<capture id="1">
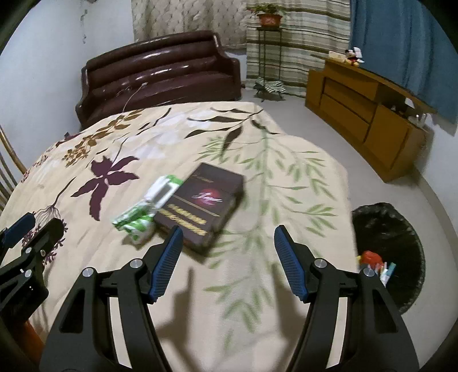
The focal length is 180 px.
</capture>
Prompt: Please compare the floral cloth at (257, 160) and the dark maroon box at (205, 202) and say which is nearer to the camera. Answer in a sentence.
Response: That's the dark maroon box.

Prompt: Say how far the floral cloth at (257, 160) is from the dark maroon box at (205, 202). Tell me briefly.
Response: Around 103 mm, point to point.

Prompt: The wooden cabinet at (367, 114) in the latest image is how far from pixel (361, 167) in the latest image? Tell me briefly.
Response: About 422 mm.

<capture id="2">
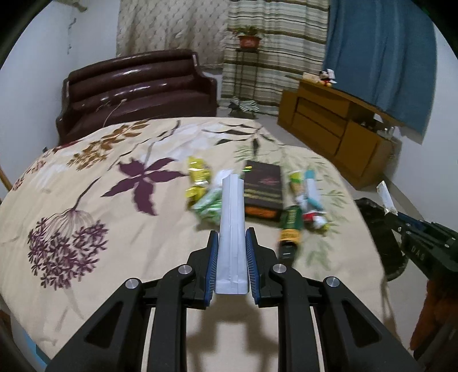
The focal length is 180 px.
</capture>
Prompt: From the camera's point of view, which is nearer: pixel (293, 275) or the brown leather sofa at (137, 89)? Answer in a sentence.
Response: Pixel (293, 275) is nearer.

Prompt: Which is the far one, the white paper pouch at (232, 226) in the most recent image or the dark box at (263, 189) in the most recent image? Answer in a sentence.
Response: I'd go with the dark box.

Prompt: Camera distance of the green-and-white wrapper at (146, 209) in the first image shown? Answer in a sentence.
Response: Its depth is about 157 mm.

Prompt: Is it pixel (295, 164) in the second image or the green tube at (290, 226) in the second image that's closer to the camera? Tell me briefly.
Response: Closer: the green tube at (290, 226) in the second image

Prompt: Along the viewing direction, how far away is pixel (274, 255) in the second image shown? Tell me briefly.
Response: Around 91 mm.

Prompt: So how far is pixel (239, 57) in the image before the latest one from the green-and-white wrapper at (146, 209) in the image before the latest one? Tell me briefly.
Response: Best guess: 2675 mm.

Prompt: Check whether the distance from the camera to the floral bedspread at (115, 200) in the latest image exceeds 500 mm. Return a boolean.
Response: False

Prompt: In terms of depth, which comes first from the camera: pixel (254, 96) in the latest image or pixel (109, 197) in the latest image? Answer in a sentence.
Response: Pixel (109, 197) in the latest image is closest.

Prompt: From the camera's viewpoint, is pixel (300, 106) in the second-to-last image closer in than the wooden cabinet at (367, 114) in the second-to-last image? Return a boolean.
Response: False

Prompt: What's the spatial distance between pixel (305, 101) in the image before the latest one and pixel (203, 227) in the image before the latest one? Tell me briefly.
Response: approx 2167 mm

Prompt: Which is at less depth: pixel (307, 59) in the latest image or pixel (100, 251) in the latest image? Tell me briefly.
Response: Pixel (100, 251) in the latest image, it seems.

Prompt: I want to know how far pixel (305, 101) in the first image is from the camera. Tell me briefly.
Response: 1808 mm.

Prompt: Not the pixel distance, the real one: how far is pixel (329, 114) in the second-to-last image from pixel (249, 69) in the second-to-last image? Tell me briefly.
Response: Roughly 1348 mm in a straight line.

